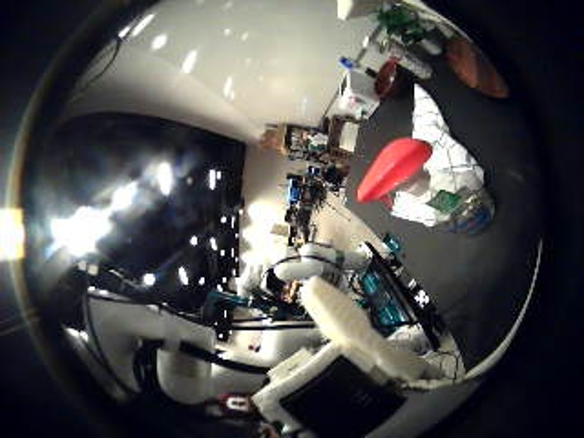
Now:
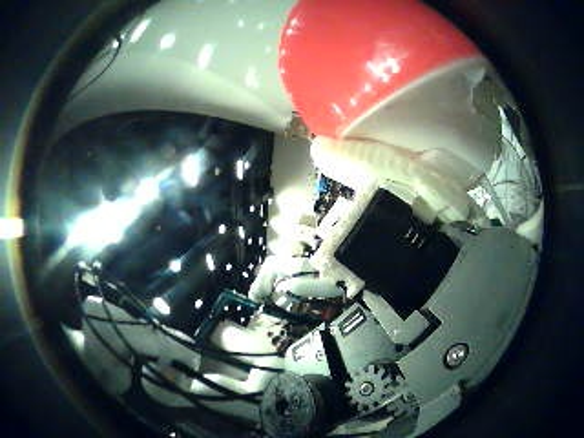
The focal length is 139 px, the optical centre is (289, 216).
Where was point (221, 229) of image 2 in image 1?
[193, 240]
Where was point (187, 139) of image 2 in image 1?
[162, 146]
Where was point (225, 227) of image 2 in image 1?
[197, 238]
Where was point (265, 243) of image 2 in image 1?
[237, 255]
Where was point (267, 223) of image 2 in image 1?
[239, 234]
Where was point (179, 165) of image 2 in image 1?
[153, 172]
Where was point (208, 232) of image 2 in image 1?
[180, 244]
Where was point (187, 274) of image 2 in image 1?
[159, 289]
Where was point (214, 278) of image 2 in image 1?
[187, 292]
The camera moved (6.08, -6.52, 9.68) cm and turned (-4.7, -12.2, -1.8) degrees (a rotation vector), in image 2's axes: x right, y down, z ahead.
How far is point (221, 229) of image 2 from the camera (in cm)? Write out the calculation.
Same point in image 1: (193, 240)
Lens distortion: too large to triangulate
Depth by eye: about 423.9 cm
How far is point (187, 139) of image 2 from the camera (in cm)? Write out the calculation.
Same point in image 1: (162, 146)
Lens distortion: too large to triangulate
Depth by eye: about 240.2 cm
